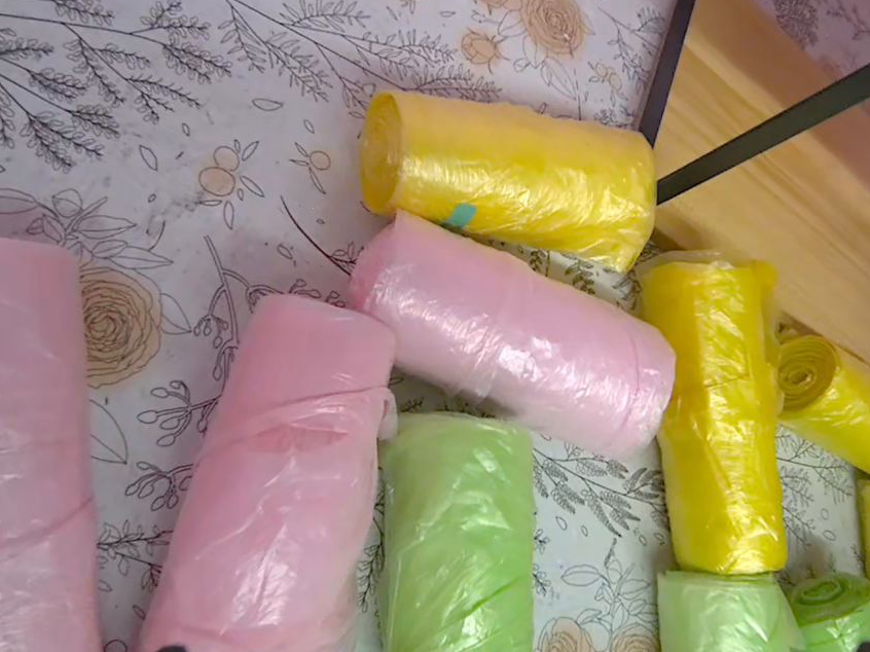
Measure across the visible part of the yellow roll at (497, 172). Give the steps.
Real size ≈ 13.4 cm
Edges: (361, 143), (654, 206)
Size in pixels = √((654 - 361)² + (206 - 143)²) = 300 px
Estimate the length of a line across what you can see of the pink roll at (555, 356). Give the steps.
Real size ≈ 14.0 cm
Edges: (355, 266), (664, 406)
Size in pixels = √((664 - 355)² + (406 - 266)²) = 339 px
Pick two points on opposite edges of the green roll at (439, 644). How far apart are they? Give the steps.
Real size ≈ 5.1 cm
Edges: (385, 644), (533, 644)
Size in pixels = 533 - 385 = 148 px
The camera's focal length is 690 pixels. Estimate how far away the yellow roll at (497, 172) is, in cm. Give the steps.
Distance = focal length · real size / size in pixels = 690 · 13.4 / 300 = 30.8 cm
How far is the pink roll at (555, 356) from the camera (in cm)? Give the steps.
Distance = focal length · real size / size in pixels = 690 · 14.0 / 339 = 28.5 cm
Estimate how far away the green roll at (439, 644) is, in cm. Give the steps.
Distance = focal length · real size / size in pixels = 690 · 5.1 / 148 = 23.8 cm
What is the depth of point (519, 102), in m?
0.351
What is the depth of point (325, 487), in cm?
21.7
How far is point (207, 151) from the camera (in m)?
0.267
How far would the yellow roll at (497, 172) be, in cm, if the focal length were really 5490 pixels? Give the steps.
Distance = focal length · real size / size in pixels = 5490 · 13.4 / 300 = 245.2 cm
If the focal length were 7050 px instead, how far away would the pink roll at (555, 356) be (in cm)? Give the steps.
Distance = focal length · real size / size in pixels = 7050 · 14.0 / 339 = 291.2 cm
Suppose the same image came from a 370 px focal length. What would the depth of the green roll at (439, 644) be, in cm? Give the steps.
Distance = focal length · real size / size in pixels = 370 · 5.1 / 148 = 12.7 cm
